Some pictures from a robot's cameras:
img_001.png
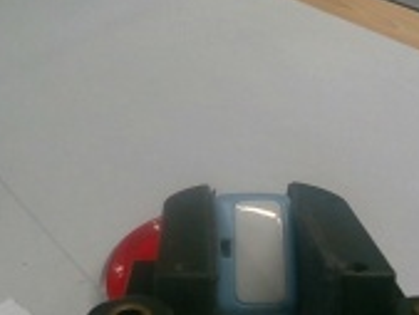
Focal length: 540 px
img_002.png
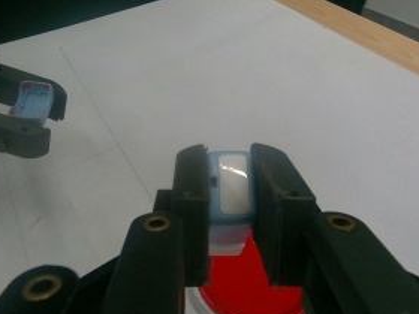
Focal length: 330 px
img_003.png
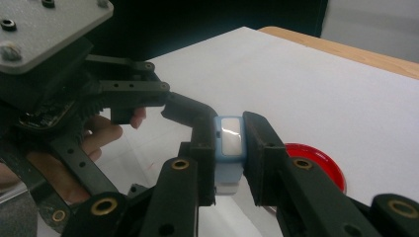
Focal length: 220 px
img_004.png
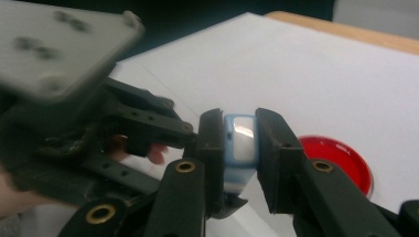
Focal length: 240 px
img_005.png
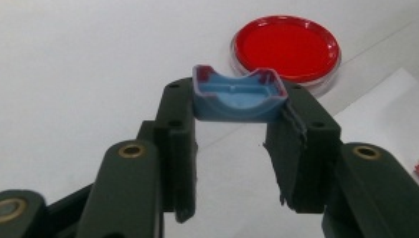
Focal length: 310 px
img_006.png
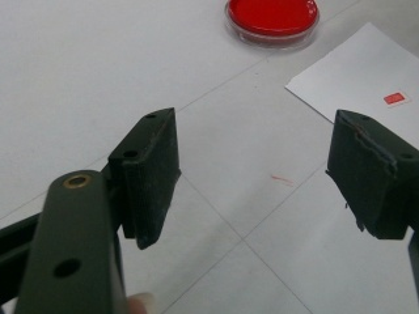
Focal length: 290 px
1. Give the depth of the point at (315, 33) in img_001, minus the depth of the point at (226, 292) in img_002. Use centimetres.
24.4
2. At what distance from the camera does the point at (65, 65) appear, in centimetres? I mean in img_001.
39.3
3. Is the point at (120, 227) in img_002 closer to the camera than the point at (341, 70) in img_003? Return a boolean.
true
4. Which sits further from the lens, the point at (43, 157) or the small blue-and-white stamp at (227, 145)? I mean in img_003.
point at (43, 157)
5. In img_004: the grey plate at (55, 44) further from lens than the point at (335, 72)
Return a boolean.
false
